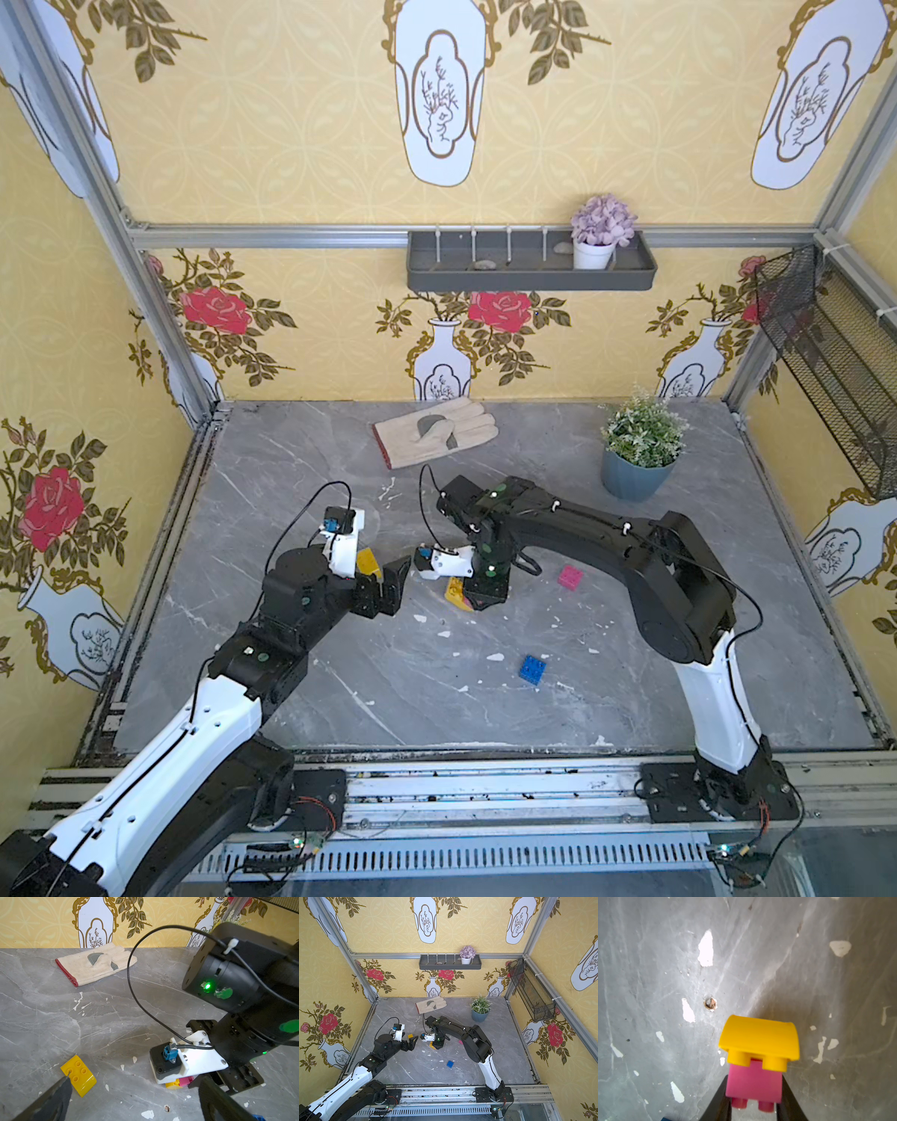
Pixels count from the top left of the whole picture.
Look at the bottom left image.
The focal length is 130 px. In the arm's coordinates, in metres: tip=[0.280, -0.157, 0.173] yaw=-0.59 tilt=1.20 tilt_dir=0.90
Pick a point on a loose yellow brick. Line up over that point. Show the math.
Loose yellow brick: pixel (78, 1075)
Spot straight below the gripper: (113, 1112)
Offset right in the picture ≈ -0.064 m
Offset up in the picture ≈ 0.044 m
Picture right, in the arm's axes = (cos(yaw), sin(yaw)) = (cos(-0.59), sin(-0.59)) = (0.831, -0.556)
Picture up, in the arm's axes = (-sin(yaw), cos(yaw)) = (0.556, 0.831)
Move = offset right · picture right + offset up · picture up = -0.064 · (0.831, -0.556) + 0.044 · (0.556, 0.831) = (-0.029, 0.072) m
New position = tip + move = (0.280, -0.157) + (-0.029, 0.072) = (0.251, -0.085) m
Length of the move = √((-0.029)² + 0.072²) = 0.078 m
Already lined up (within 0.02 m)? 0.078 ≥ 0.02, so no
